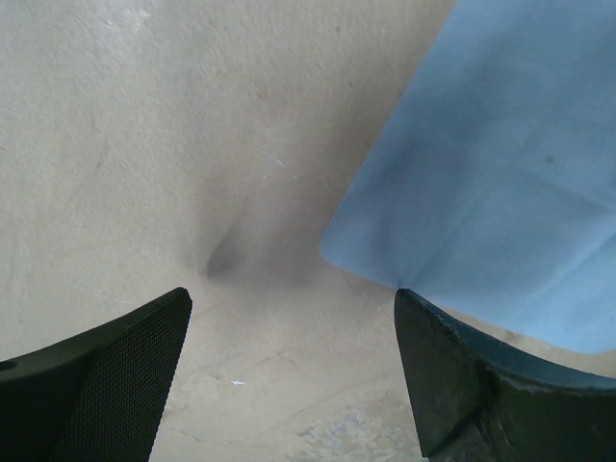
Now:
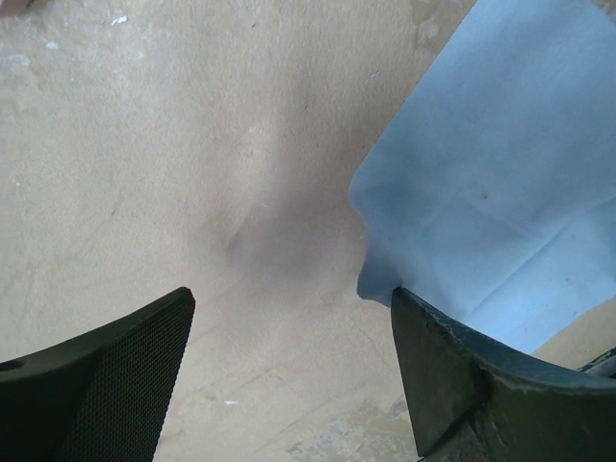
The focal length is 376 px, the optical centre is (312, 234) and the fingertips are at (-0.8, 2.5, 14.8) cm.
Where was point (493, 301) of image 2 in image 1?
[565, 287]
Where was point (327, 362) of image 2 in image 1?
[347, 348]
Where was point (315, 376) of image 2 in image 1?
[332, 363]
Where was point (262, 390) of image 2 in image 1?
[272, 372]
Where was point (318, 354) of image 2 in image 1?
[336, 339]
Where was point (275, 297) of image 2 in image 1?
[289, 274]
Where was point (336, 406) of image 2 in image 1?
[353, 395]
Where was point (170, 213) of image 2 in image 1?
[166, 168]
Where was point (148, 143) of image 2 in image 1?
[136, 77]
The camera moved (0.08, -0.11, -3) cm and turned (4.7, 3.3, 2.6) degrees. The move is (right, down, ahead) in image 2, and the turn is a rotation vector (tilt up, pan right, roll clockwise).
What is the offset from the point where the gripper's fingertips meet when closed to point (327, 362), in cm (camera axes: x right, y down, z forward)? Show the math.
Match in image 1: (347, 348)
Lens distortion: small
Corrected for the turn = (347, 348) rotated by (-4.7, -3.3, -2.6) degrees = (332, 381)
Parallax in y = 381 - 362 = 19 px
Pixels from centre = 381 - 234 = 147 px
Depth = (focal length × move down - pixels from centre × move ahead) / parallax = (376 × (-0.11) - 147 × (-3)) / 19 = (-41.36 - (-441)) / 19 = 399.64 / 19 = 21.0 cm
Right of the camera = (x - centre x) × depth / focal length = (327 - 312) × 21.0 / 376 = 0.8 cm
Down from the camera = (y - centre y) × depth / focal length = (362 - 234) × 21.0 / 376 = 7.1 cm
From the fingertips = (right, down, depth) - fingertips = (0.8, 7.1, 21.0) - (-0.8, 2.5, 14.8) = (1.6, 4.6, 6.2) cm
Would closing now pinch that exact spot? no
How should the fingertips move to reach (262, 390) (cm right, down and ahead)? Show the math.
Match in image 1: (272, 372)
Lens distortion: small
Corrected for the turn = (272, 372) rotated by (-4.7, -3.3, -2.6) degrees = (255, 412)
Parallax in y = 412 - 390 = 22 px
Pixels from centre = 412 - 234 = 178 px
Depth = (focal length × move down - pixels from centre × move ahead) / parallax = (376 × (-0.11) - 178 × (-3)) / 22 = (-41.36 - (-534)) / 22 = 492.64 / 22 = 22.4 cm
Right of the camera = (x - centre x) × depth / focal length = (262 - 312) × 22.4 / 376 = -3.0 cm
Down from the camera = (y - centre y) × depth / focal length = (390 - 234) × 22.4 / 376 = 9.3 cm
From the fingertips = (right, down, depth) - fingertips = (-3.0, 9.3, 22.4) - (-0.8, 2.5, 14.8) = (-2.2, 6.8, 7.6) cm
Would closing now pinch that exact spot? no
